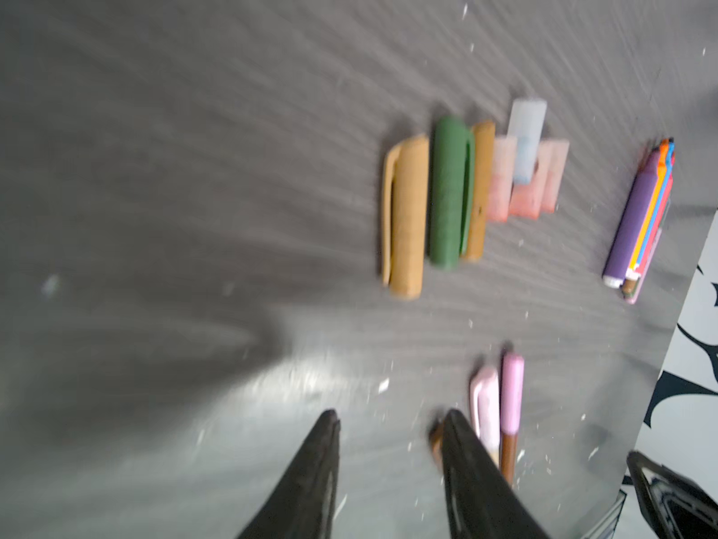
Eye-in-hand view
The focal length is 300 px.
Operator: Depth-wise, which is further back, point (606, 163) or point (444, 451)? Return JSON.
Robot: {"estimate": "point (606, 163)"}
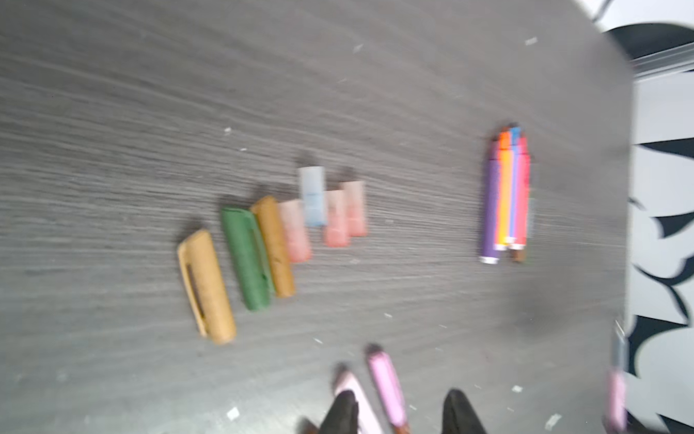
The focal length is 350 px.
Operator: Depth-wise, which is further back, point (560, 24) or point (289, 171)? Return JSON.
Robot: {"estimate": "point (560, 24)"}
